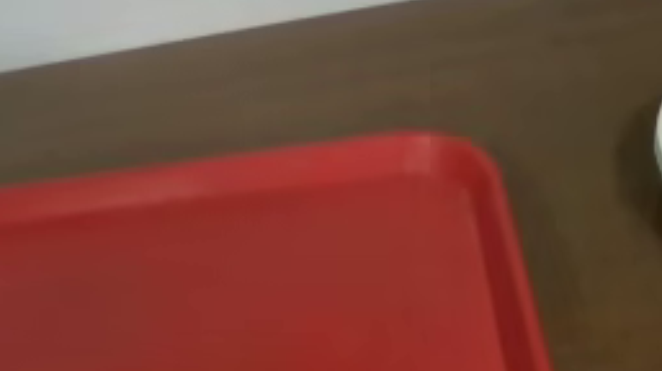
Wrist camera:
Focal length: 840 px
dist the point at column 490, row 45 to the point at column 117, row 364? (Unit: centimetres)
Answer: Roughly 30.7 cm in a straight line.
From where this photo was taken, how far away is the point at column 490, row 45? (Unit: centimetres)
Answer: About 52.9 cm.
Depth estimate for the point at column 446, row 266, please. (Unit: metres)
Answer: Roughly 0.367 m.
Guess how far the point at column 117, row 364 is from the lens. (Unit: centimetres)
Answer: Estimated at 35.2 cm.
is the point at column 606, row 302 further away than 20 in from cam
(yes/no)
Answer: No
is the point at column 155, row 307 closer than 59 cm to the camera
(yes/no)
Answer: Yes
